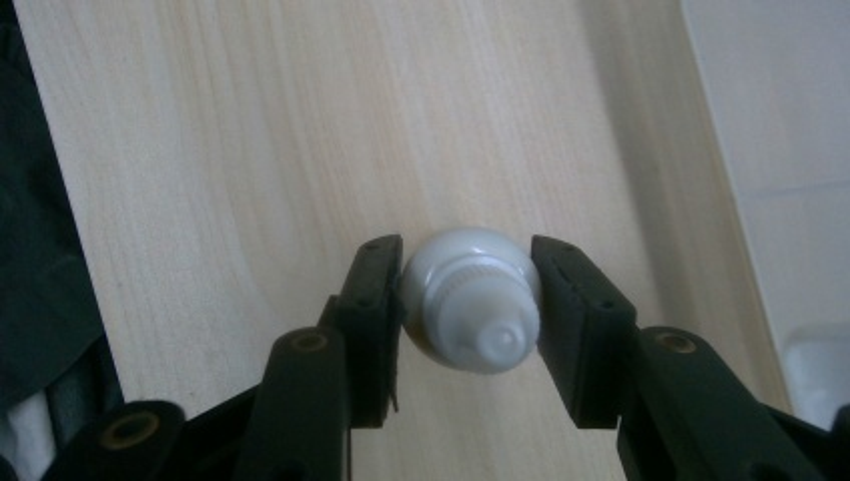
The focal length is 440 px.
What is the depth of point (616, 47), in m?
0.15
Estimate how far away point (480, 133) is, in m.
0.14
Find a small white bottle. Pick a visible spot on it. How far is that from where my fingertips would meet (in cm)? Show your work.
Where the fingertips would meet: pixel (458, 265), depth ≈ 11.2 cm
Small white bottle: pixel (470, 281), depth ≈ 8.0 cm
Ahead = object depth - fingertip depth = 8.0 - 11.2 = -3.2 cm
Right of the fingertips ≈ 0.0 cm
Down from the fingertips ≈ 0.1 cm
Total distance = √(ahead² + right² + down²) = √((-3.2)² + 0.0² + 0.1²) = 3.2 cm
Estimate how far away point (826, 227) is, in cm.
15.4
